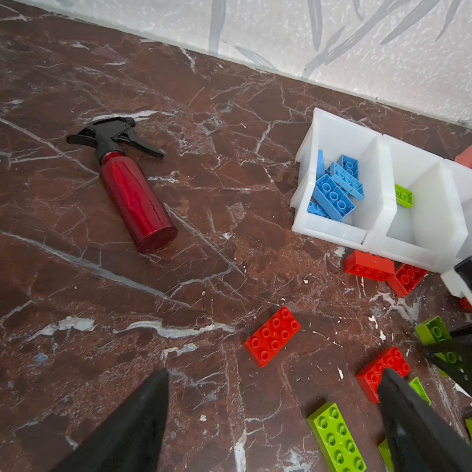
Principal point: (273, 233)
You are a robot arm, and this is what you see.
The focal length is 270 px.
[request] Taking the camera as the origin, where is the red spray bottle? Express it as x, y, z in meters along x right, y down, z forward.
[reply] (-0.134, -0.010, 0.289)
